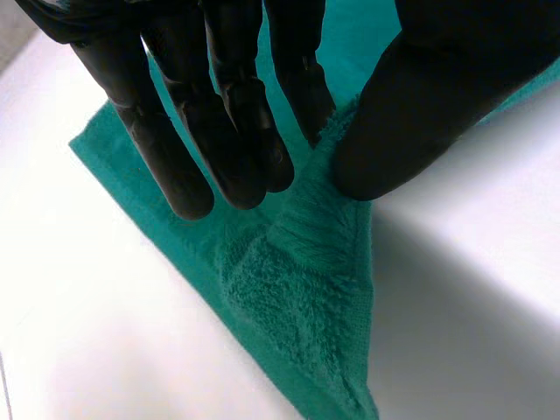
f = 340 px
Measure the straight-line distance from pixel (479,285) to pixel (439,332). Give it in cm. Number only.

3.4

Measure the straight-line distance from pixel (66,178) to pixel (465,261). Give it in cm. Number only.

37.7

Measure the straight-line distance from pixel (195,334) to pixel (151,334). Give it in cm. Number only.

3.9

For this image, determine the depth of pixel (465,261). Give it in cm. Number only.

19.4

How far off is pixel (479,285) from whoever took this picture, in cm? Number only.

18.9

Work out which of pixel (542,206) and pixel (195,334) is closer to the camera.

pixel (542,206)

Estimate the distance from the camera to pixel (439,332). Give it in cm. Number only.

19.0

